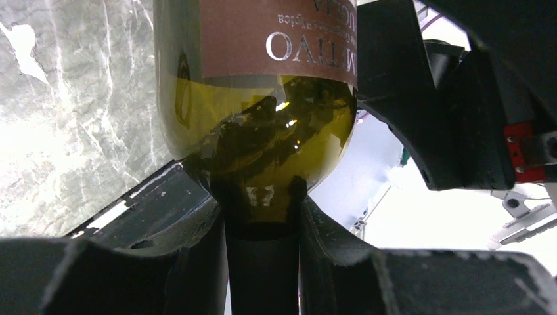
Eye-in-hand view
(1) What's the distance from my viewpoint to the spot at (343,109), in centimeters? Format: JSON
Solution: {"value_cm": 8.9}
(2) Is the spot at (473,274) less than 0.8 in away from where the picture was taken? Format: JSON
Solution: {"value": false}
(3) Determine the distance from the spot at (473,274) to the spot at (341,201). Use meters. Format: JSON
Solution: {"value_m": 0.613}
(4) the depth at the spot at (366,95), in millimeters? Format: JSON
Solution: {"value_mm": 142}
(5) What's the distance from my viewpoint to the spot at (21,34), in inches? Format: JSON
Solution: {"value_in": 6.3}
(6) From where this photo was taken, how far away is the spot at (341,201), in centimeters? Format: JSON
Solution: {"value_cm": 62.8}
